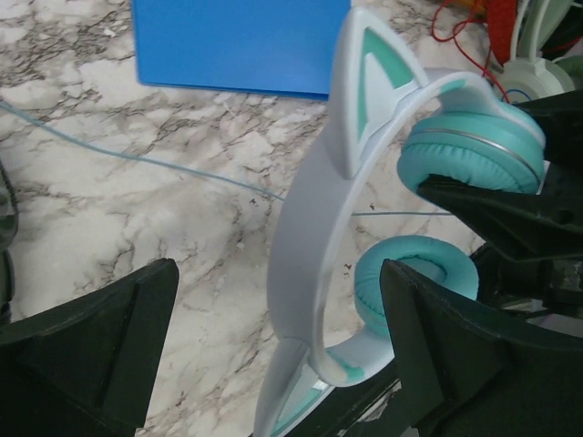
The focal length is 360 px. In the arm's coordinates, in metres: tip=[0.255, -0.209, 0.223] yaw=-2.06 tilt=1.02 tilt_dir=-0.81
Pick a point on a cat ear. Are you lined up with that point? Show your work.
Cat ear: at (377, 70)
Spot straight below the gripper: (278, 268)
Gap right in the image ~ 0.015 m
Gap up in the image ~ 0.068 m
Image right, in the arm's axes = (cos(yaw), sin(yaw)) = (cos(-2.06), sin(-2.06)) = (-0.470, -0.883)
Image up, in the arm's axes = (-sin(yaw), cos(yaw)) = (0.883, -0.470)
Move = gap right * image right + gap up * image up = 0.015 * (-0.470, -0.883) + 0.068 * (0.883, -0.470) = (0.053, -0.045) m
Target = tip + move = (0.255, -0.209) + (0.053, -0.045) = (0.308, -0.254) m
Length of the move = sqrt(0.053**2 + (-0.045)**2) = 0.070 m
Lined up (within 0.02 m)? 0.070 >= 0.02, so no
